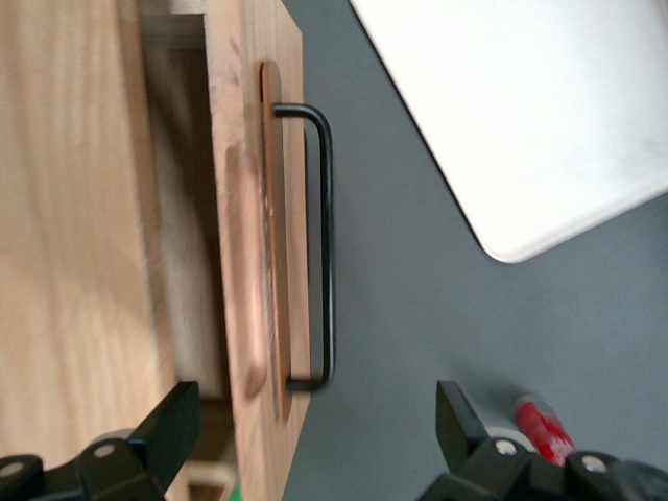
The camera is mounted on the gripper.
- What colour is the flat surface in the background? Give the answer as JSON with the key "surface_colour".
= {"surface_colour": "grey"}
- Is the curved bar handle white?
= No, the curved bar handle is black.
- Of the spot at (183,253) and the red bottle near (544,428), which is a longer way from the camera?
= red bottle near (544,428)
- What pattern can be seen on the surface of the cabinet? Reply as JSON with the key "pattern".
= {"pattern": "wood grain"}
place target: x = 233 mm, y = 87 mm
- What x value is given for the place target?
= The x value given for the place target is 233 mm.
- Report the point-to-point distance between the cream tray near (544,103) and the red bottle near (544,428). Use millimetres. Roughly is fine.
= 383
